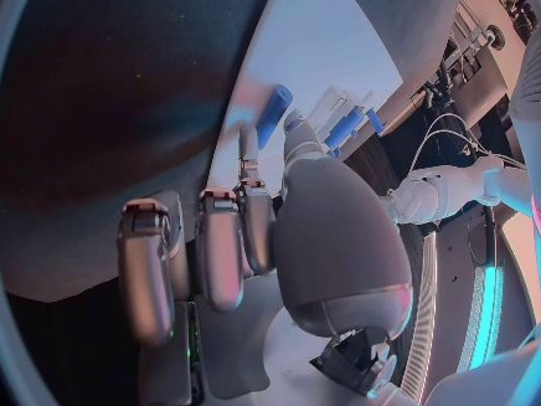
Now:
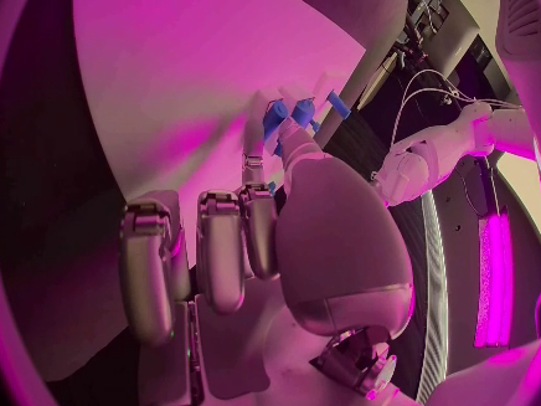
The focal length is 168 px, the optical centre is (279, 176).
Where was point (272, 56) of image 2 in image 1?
[349, 65]
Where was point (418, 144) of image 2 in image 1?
[433, 177]
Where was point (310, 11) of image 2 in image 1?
[379, 43]
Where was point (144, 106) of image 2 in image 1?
[278, 60]
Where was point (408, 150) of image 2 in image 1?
[424, 179]
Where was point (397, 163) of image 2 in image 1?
[413, 187]
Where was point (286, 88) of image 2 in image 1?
[348, 92]
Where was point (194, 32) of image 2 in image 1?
[323, 30]
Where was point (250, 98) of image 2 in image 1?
[326, 90]
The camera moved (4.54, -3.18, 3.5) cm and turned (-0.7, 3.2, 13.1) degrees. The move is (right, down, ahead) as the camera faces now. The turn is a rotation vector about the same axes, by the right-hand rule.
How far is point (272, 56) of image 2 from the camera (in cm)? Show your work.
Match in image 1: (349, 65)
Lens distortion: too large to triangulate
Estimated depth: about 11.3 cm
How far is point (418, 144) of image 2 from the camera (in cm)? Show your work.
Match in image 1: (433, 177)
Lens distortion: too large to triangulate
Estimated depth: about 30.8 cm
